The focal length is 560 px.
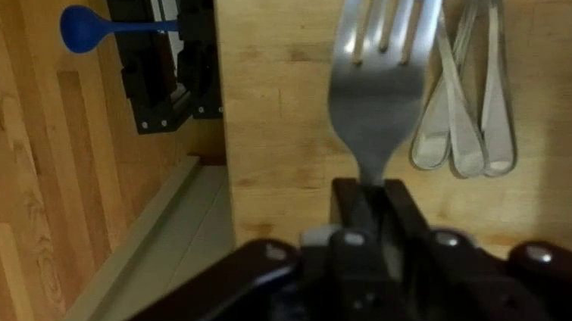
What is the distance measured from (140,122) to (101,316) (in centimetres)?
39.6

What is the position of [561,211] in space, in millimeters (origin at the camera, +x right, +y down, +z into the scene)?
(178, 33, 368)

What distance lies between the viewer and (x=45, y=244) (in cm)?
153.7

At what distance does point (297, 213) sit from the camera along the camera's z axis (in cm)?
38.8

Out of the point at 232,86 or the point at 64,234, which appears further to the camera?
the point at 64,234

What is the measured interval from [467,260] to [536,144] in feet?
0.857

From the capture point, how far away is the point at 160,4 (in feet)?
3.333

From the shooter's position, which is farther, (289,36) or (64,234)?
(64,234)

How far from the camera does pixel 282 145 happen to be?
0.370 m

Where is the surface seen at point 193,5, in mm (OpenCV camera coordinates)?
(-154, -257, 913)

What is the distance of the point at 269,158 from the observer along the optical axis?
14.72 inches

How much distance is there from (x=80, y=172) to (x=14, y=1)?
446mm

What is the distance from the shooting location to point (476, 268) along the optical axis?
116 millimetres

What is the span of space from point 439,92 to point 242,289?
264mm

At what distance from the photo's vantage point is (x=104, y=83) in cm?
132.2

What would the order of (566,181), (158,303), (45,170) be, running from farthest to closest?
1. (45,170)
2. (566,181)
3. (158,303)

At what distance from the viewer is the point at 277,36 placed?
13.45 inches

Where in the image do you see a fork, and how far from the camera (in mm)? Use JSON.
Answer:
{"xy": [377, 91], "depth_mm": 168}
